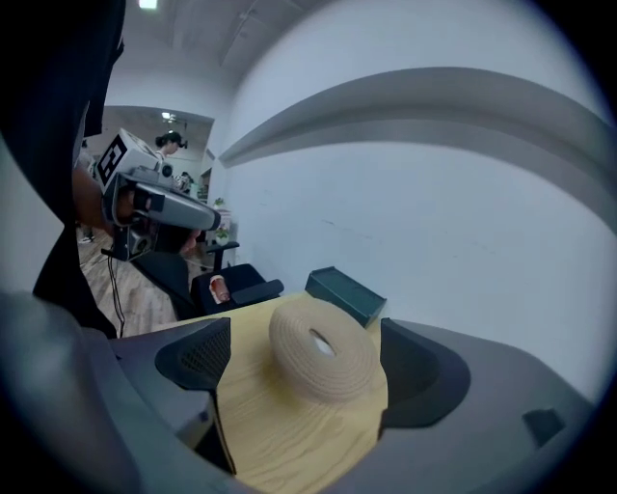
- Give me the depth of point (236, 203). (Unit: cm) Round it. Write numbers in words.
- one hundred forty-seven centimetres
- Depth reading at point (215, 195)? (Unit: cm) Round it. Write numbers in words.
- one hundred ninety-five centimetres
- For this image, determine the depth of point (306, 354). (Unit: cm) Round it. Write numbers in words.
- twenty-one centimetres
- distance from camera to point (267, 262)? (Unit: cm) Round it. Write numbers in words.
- one hundred one centimetres
